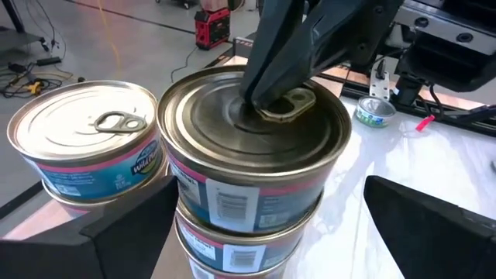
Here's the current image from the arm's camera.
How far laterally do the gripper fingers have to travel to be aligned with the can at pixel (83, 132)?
0.113m to the left
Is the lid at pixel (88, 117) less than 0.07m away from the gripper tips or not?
no
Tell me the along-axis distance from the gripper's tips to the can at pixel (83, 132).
0.049m
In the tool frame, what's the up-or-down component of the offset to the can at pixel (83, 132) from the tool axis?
0.009m up
